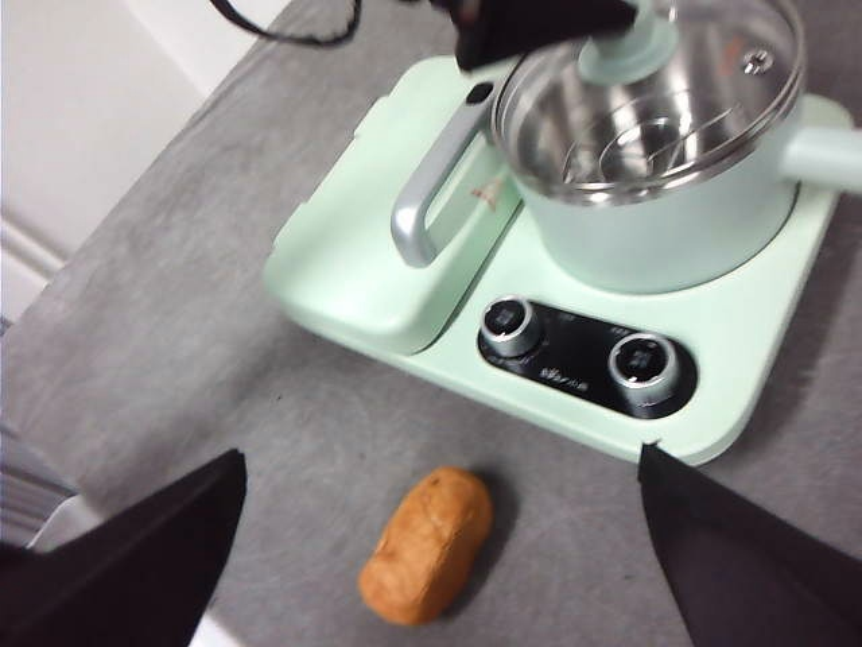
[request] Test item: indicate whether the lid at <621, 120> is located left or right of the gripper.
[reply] right
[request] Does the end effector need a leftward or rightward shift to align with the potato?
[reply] left
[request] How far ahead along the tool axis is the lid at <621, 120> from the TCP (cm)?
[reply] 23.9
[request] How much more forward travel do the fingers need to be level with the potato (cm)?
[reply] 16.0
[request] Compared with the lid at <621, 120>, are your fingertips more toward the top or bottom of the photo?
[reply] bottom
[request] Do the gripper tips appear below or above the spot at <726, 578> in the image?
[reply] above
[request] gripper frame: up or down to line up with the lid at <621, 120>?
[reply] up
